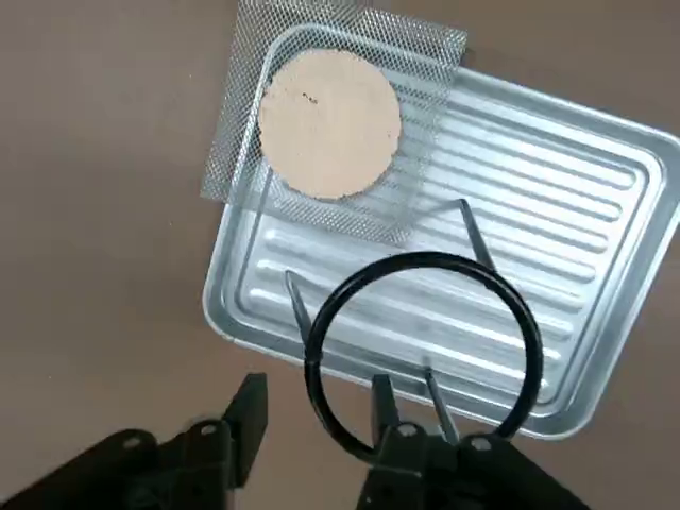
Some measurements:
Query: Tell me the distance from the camera to point column 333, row 139.
Result: approx. 241 mm
Query: The tripod seen at column 424, row 352 — depth?
Result: approx. 268 mm
Query: How far does point column 115, row 260 lie from the point of view of this shot?
Result: approx. 272 mm
